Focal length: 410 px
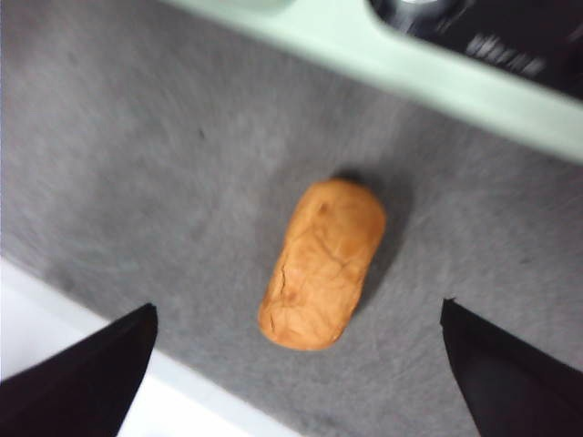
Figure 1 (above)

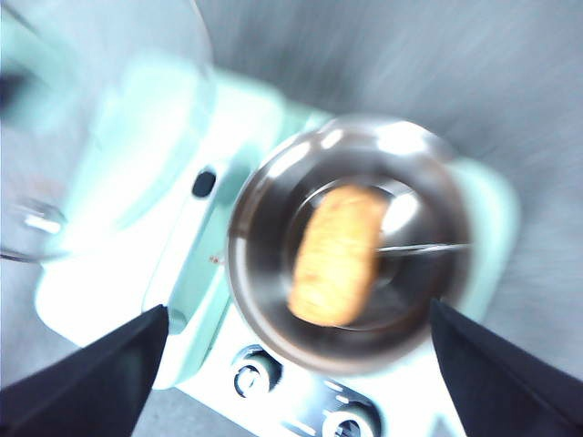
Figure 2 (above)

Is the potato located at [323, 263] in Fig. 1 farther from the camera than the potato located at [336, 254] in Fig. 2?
nope
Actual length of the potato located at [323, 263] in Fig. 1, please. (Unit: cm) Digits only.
9
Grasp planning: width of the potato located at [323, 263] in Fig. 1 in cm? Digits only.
4
